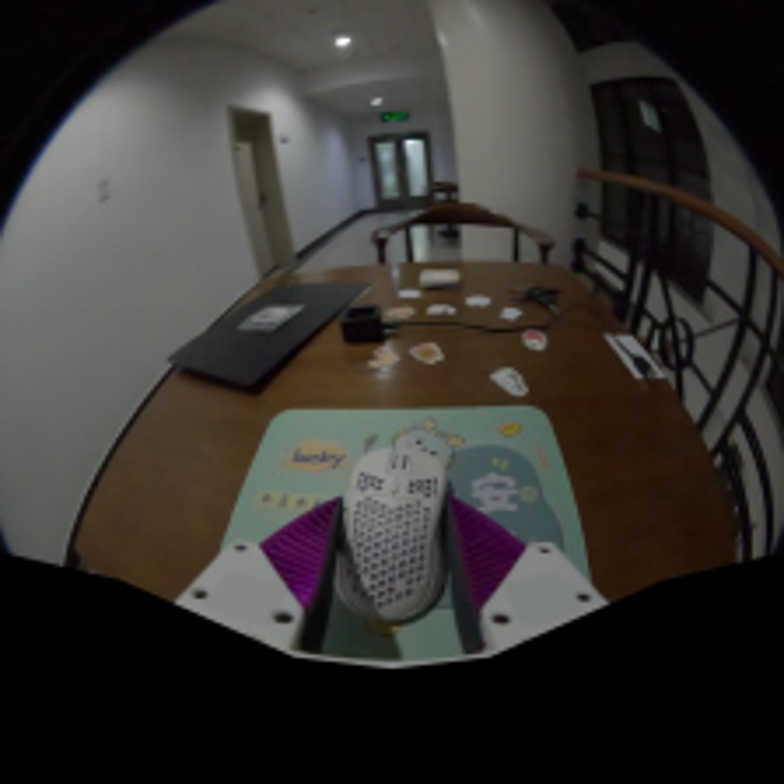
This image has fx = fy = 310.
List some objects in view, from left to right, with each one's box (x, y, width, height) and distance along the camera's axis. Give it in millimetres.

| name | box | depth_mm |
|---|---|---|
| black laptop | [168, 284, 200, 104] | 409 |
| green mouse pad | [224, 406, 368, 256] | 224 |
| black power adapter | [340, 304, 45, 39] | 372 |
| small paper sticker | [368, 346, 31, 22] | 354 |
| wooden chair | [371, 203, 185, 63] | 1070 |
| small paper sticker | [410, 343, 34, 21] | 357 |
| wooden chair | [427, 182, 31, 24] | 3980 |
| white card | [490, 368, 38, 28] | 304 |
| small paper sticker | [522, 329, 24, 21] | 354 |

